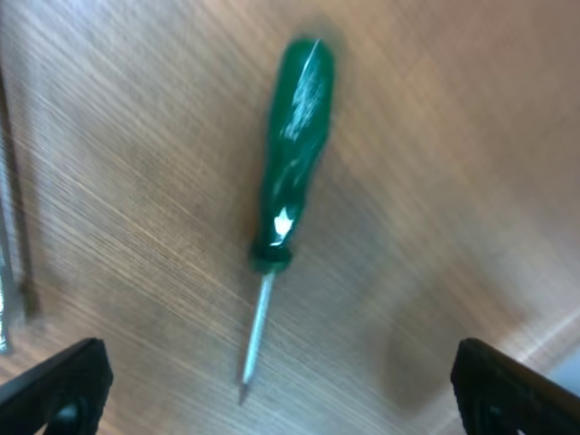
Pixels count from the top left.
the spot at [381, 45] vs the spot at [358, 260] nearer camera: The spot at [381, 45]
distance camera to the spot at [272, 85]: 12.5 cm
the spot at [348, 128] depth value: 13.5 cm
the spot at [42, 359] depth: 14.0 cm
